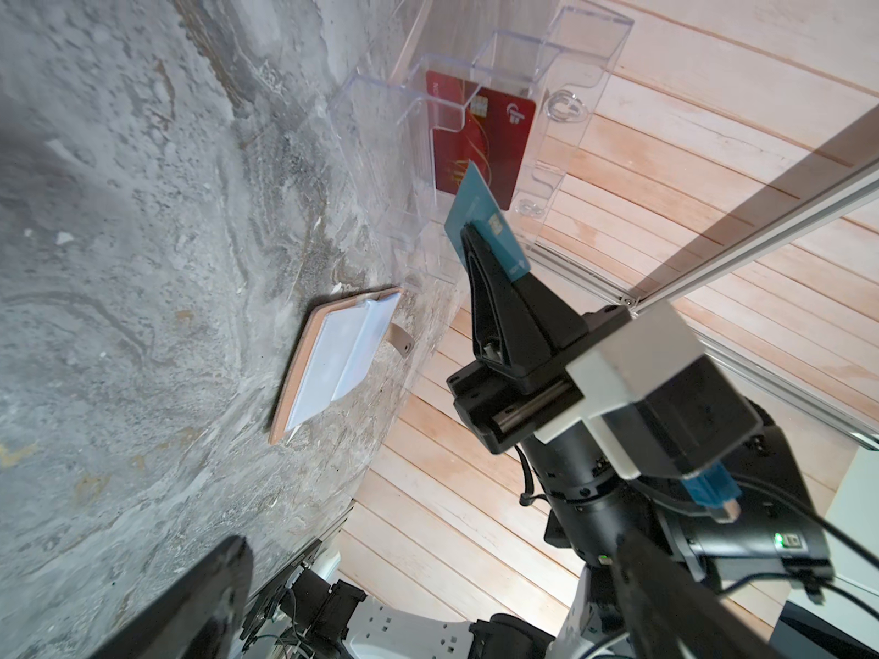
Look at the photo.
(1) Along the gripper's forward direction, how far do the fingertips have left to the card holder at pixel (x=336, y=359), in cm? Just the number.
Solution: 18.5
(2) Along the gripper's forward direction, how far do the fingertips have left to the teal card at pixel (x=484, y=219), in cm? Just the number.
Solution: 13.6
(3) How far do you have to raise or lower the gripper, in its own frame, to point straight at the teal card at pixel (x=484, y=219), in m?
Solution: 0.052 up
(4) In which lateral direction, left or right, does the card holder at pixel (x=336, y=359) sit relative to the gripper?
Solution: left
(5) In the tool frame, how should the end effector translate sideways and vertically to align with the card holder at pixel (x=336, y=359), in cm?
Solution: 7.3 left and 5.6 down
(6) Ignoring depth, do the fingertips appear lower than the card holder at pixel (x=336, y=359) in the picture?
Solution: yes
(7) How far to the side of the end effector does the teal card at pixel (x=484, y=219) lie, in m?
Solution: 0.028 right
